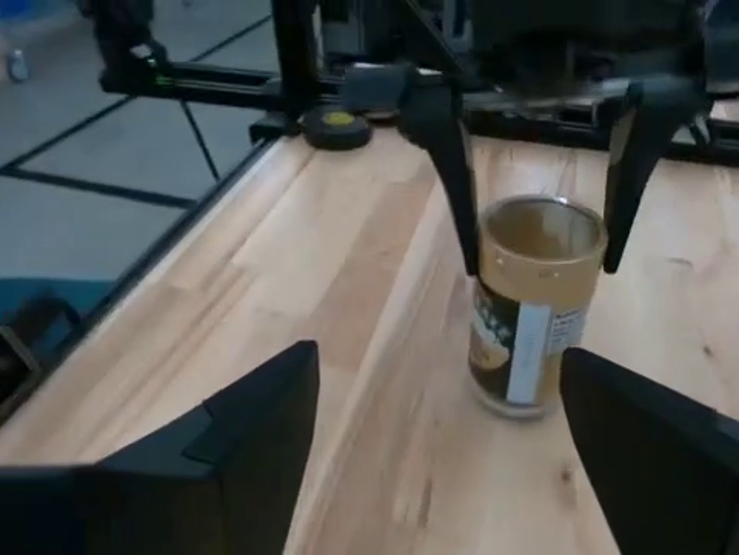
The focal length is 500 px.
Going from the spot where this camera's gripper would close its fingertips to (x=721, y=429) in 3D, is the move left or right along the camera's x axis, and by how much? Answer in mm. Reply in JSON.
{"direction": "right", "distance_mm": 33}

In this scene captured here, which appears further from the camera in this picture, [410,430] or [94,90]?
[94,90]

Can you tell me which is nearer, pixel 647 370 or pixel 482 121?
pixel 647 370

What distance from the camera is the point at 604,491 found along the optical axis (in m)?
0.087

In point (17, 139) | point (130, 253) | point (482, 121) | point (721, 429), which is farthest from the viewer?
point (17, 139)

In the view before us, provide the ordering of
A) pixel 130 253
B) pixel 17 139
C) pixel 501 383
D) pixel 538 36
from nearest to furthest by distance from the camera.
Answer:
pixel 538 36, pixel 501 383, pixel 130 253, pixel 17 139

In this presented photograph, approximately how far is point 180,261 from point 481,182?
280 mm

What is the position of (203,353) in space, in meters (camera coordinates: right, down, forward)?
(-0.107, 0.050, 0.330)

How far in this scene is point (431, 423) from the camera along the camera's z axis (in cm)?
28.5

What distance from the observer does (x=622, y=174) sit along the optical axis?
21.1 cm

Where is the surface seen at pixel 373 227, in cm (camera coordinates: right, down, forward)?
(0.4, -4.3, 43.0)

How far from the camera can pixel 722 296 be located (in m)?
0.353

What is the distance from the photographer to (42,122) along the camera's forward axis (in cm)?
269.4

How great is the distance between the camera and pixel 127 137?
2530mm

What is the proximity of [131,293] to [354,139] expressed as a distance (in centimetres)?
27.4

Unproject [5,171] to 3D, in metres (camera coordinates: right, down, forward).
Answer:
(-1.623, -0.471, 2.302)

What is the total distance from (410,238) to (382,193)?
0.073 metres

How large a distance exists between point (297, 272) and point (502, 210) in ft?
0.632

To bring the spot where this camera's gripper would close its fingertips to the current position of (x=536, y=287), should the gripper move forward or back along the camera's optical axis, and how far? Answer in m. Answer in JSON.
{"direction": "forward", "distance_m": 0.113}

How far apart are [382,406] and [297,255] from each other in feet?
0.520

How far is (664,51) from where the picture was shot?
0.200 metres

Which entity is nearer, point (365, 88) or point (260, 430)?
point (260, 430)

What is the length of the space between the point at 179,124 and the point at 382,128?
2.371 metres

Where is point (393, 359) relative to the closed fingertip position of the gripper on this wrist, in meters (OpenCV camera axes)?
(-0.001, 0.034, 0.213)

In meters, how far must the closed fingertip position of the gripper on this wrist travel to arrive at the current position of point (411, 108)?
0.146

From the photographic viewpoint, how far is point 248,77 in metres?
0.650

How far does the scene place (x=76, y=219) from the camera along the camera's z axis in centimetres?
200.7
